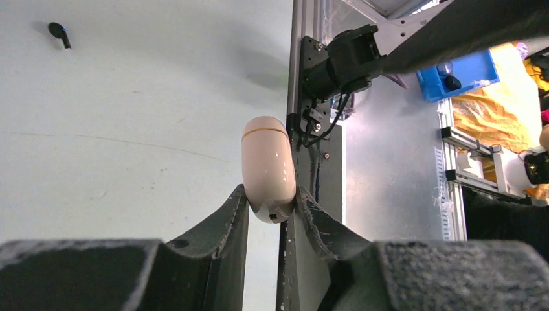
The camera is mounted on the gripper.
Checking point (457, 171) against point (254, 278), the farther from the camera turns out to be point (457, 171).
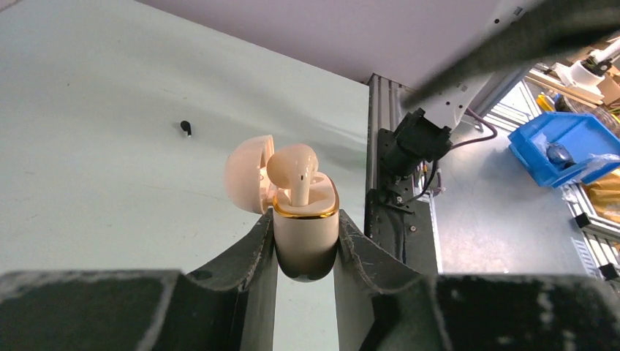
Checking point (82, 238) against point (373, 297), the farther from the camera turns out to be point (82, 238).
